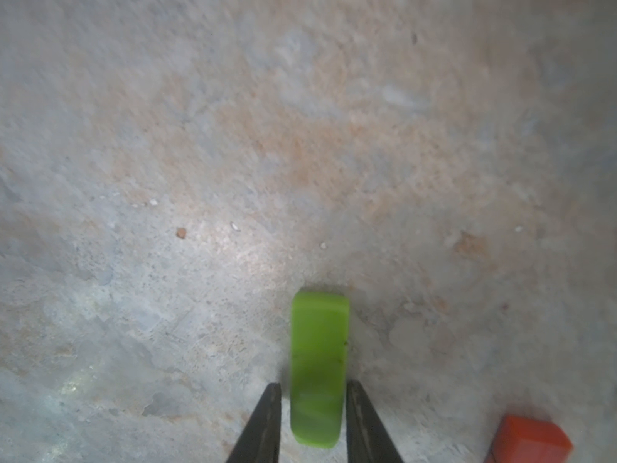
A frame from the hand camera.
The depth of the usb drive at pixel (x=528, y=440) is 7.9 centimetres.
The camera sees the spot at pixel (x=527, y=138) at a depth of 6.5 centimetres.
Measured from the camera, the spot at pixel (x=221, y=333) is 9.6 centimetres away.
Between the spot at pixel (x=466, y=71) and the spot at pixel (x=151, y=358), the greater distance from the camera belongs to the spot at pixel (x=151, y=358).
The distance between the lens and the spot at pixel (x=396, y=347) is 8.6 centimetres.
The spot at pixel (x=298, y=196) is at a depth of 7.8 centimetres.
